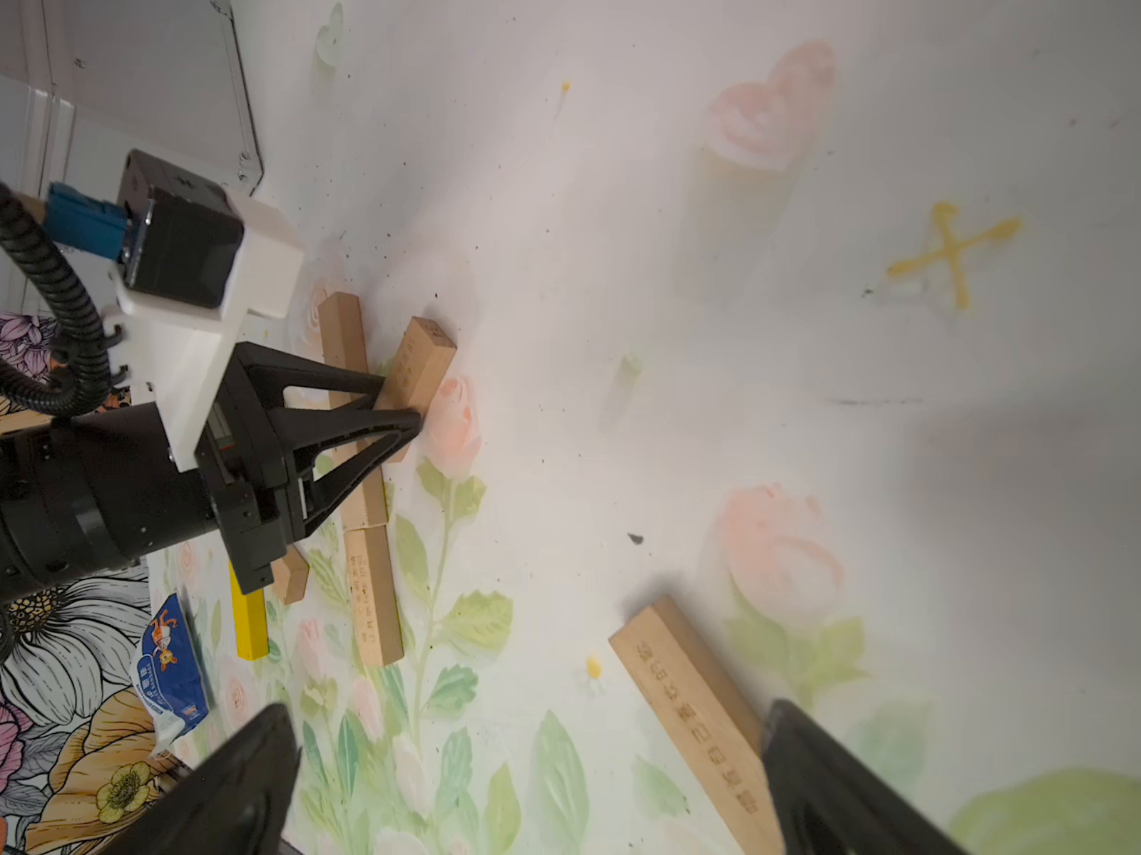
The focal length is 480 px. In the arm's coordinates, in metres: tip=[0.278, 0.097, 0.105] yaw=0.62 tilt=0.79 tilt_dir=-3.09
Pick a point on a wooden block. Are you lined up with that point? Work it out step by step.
Wooden block: pixel (707, 717)
Going straight down, the gripper lands at: (710, 584)
Offset right in the image ≈ 0.005 m
Offset up in the image ≈ -0.036 m
Image right, in the arm's axes = (cos(yaw), sin(yaw)) = (cos(0.62), sin(0.62)) = (0.814, 0.581)
Image up, in the arm's axes = (-sin(yaw), cos(yaw)) = (-0.581, 0.814)
Move = offset right * image right + offset up * image up = 0.005 * (0.814, 0.581) + (-0.036) * (-0.581, 0.814) = (0.025, -0.026) m
New position = tip + move = (0.278, 0.097) + (0.025, -0.026) = (0.303, 0.071) m
Distance to move = sqrt(0.025^2 + (-0.026)^2) = 0.036 m
Lined up (within 0.02 m)? 0.036 >= 0.02, so no
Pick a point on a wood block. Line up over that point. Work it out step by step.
Wood block: pixel (251, 618)
Going straight down, the gripper lands at: (710, 584)
Offset right in the image ≈ -0.375 m
Offset up in the image ≈ -0.108 m
Image right, in the arm's axes = (cos(yaw), sin(yaw)) = (cos(0.62), sin(0.62)) = (0.814, 0.581)
Image up, in the arm's axes = (-sin(yaw), cos(yaw)) = (-0.581, 0.814)
Move = offset right * image right + offset up * image up = -0.375 * (0.814, 0.581) + (-0.108) * (-0.581, 0.814) = (-0.243, -0.306) m
New position = tip + move = (0.278, 0.097) + (-0.243, -0.306) = (0.035, -0.209) m
Distance to move = sqrt((-0.243)^2 + (-0.306)^2) = 0.391 m
Lined up already (within 0.02 m)? 0.391 >= 0.02, so no
